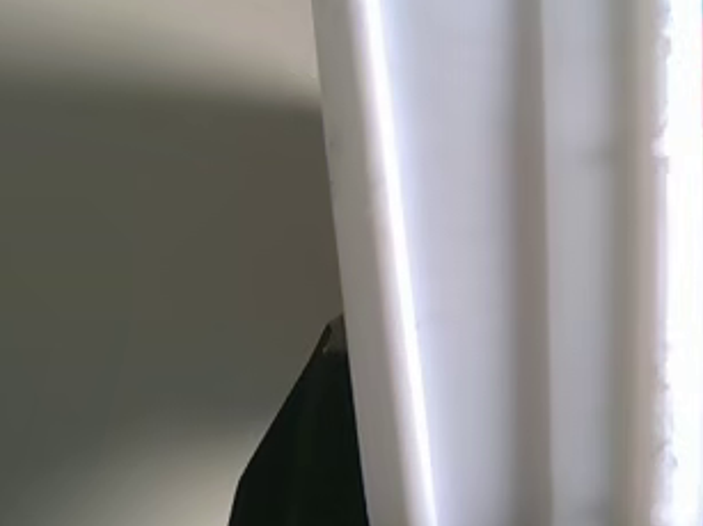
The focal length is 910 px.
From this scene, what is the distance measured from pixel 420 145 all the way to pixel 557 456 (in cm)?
2.8

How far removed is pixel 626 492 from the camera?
0.073 metres

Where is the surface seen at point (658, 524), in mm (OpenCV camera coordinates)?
(26, 22, 73)

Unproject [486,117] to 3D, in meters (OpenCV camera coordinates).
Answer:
(0.011, -0.011, 0.071)

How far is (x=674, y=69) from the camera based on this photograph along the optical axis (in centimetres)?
6.8

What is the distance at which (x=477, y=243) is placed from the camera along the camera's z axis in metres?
0.072

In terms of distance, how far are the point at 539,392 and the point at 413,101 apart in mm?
26

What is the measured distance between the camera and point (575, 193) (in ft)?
0.231

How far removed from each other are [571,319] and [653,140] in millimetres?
16

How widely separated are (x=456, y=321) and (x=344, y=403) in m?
0.027

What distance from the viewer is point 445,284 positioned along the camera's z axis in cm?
7.3

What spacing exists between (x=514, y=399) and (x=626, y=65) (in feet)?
0.093

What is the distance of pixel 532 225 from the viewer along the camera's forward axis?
2.82 inches

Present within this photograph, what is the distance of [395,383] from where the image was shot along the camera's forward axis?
74 mm

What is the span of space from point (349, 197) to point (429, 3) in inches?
0.64

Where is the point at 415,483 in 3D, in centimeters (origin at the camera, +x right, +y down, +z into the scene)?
(0.5, 1.9, 7.5)

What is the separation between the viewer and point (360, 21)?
0.069 m

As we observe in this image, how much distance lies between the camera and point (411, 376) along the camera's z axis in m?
0.074
